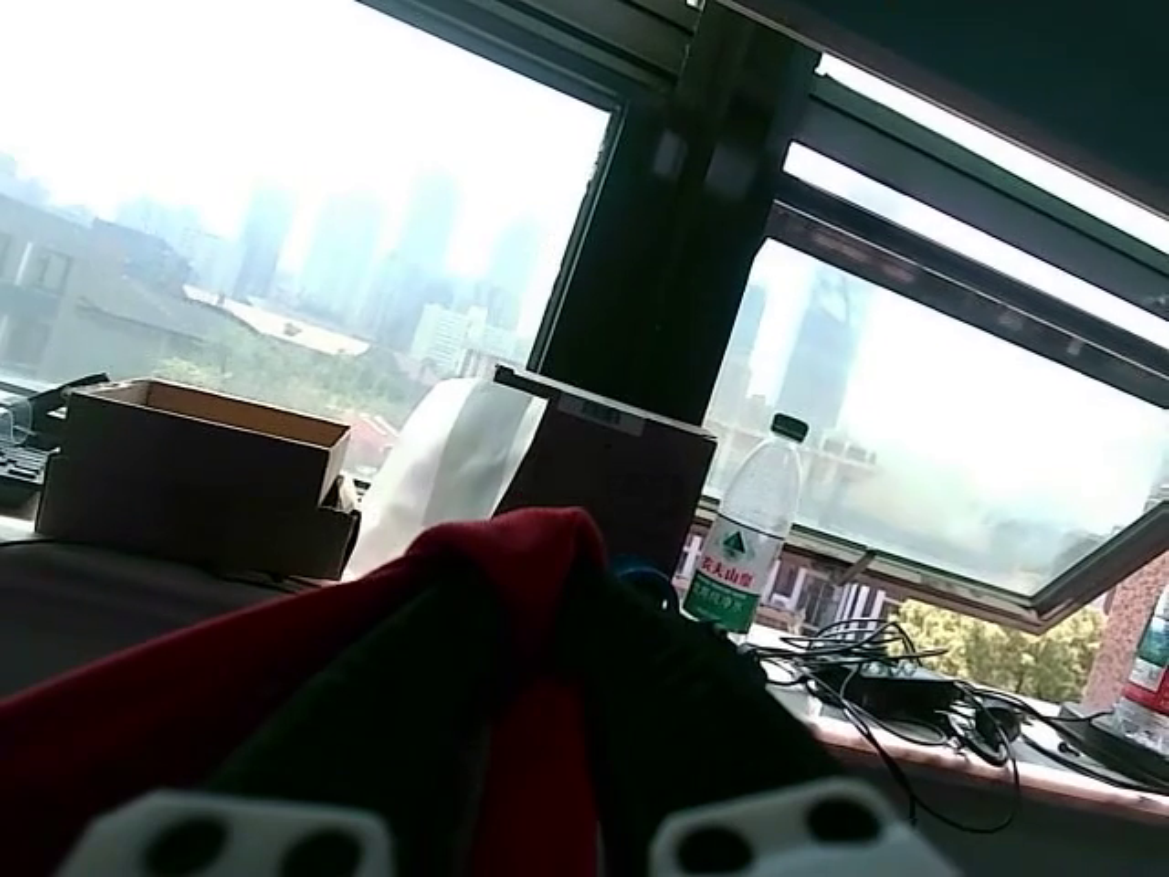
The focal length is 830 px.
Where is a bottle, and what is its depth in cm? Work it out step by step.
Location: (744, 530)
Edge pixels: (717, 507), (785, 534)
Span in the image = √((785 - 717)² + (534 - 507)²) = 73 px
True span ≈ 6.8 cm
Depth = focal length · true span / span in the image = 830 · 6.8 / 73 = 77.3 cm
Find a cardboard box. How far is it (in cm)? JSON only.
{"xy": [192, 475], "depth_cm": 59.6}
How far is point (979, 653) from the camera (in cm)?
124.4
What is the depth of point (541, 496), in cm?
68.8
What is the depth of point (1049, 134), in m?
0.677
